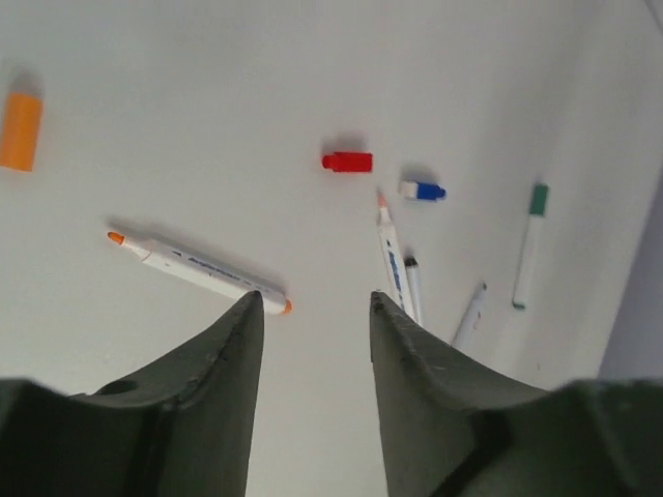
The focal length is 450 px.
the surface at [430, 196] → the surface at [640, 337] length - 49.3 cm
the surface at [662, 156] camera depth - 60.2 cm
farther from viewpoint the surface at [269, 38] vs the surface at [237, 434] - the surface at [269, 38]
depth reading for the surface at [640, 337] - 62.4 cm
the surface at [224, 414] camera depth - 9.0 cm
